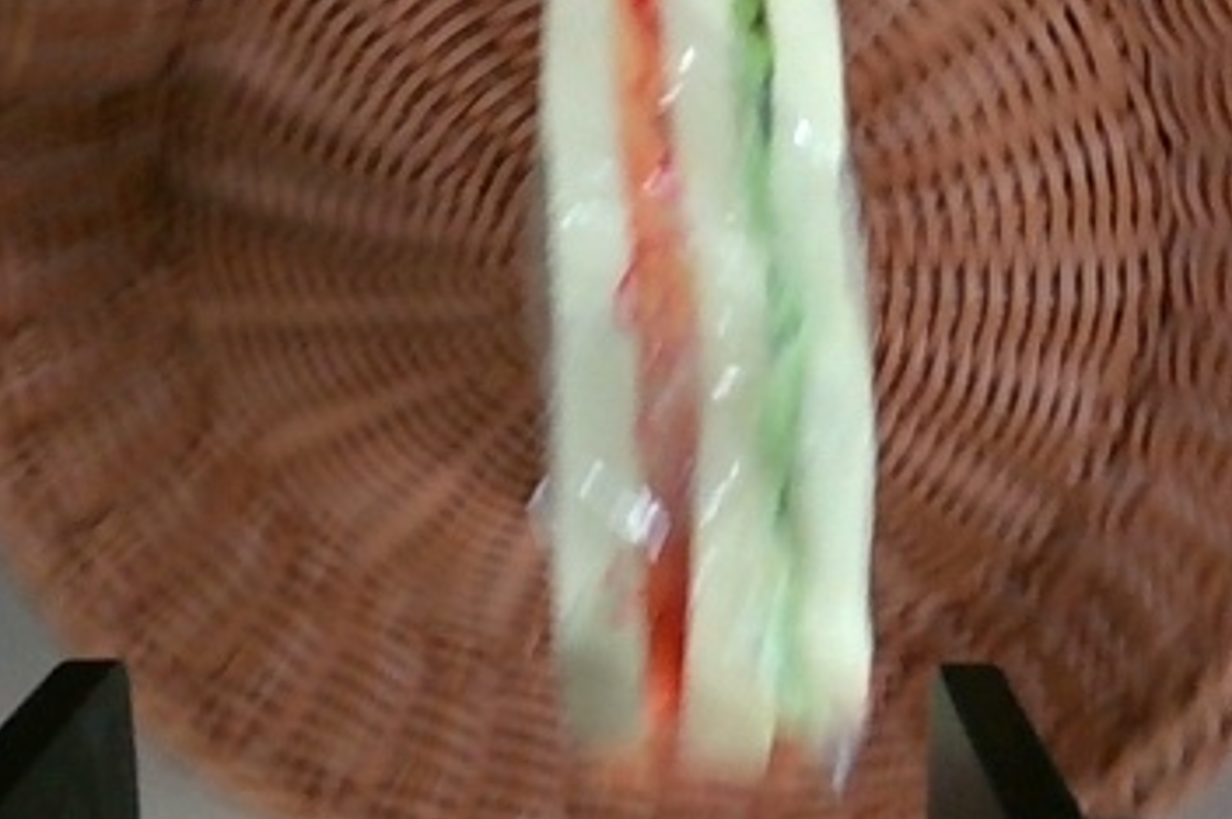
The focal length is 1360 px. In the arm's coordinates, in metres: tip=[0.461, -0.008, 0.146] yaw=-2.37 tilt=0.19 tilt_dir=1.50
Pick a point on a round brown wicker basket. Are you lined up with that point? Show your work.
Round brown wicker basket: pixel (225, 12)
Where the gripper would land: (591, 544)
Offset right in the picture ~ -0.095 m
Offset up in the picture ~ 0.063 m
Picture right, in the arm's axes = (cos(yaw), sin(yaw)) = (cos(-2.37), sin(-2.37)) = (-0.717, -0.697)
Picture up, in the arm's axes = (-sin(yaw), cos(yaw)) = (0.697, -0.717)
Move = offset right * picture right + offset up * picture up = -0.095 * (-0.717, -0.697) + 0.063 * (0.697, -0.717) = (0.112, 0.021) m
Target = tip + move = (0.461, -0.008) + (0.112, 0.021) = (0.573, 0.013) m
Length of the move = sqrt(0.112**2 + 0.021**2) = 0.114 m
Lined up (within 0.02 m)? 0.114 >= 0.02, so no
